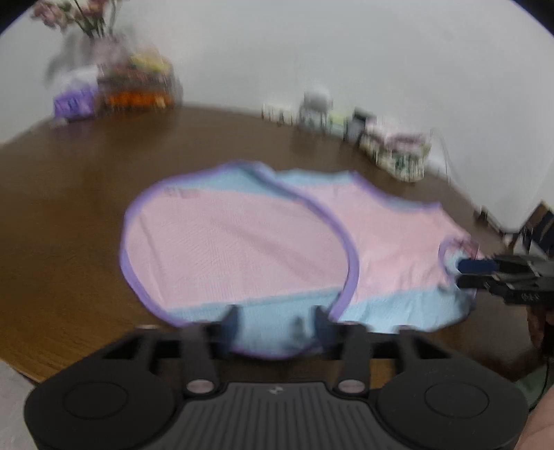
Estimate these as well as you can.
Point [415, 157] vs point [115, 142]: how much deeper into the scene is the first? A rough figure will do.
=> 0.18 meters more distance.
What is the depth value of point [267, 378]? A rough figure will do.
=> I'd estimate 0.17 meters.
Point [426, 230] and point [481, 123]: which one is nearer to the camera?
=> Point [426, 230] is closer to the camera.
So how far away from us is point [283, 216] in this picture? A rough figure will do.
=> Looks like 0.31 meters.
please estimate depth for point [198, 49]
A rough figure will do.
=> Approximately 0.58 meters.
How far from point [481, 123] is point [115, 142]? A rough figure will do.
=> Straight line: 1.17 meters.
Give the 3D distance separating point [198, 49] and point [415, 157]. A rough figure will do.
=> ~0.70 meters
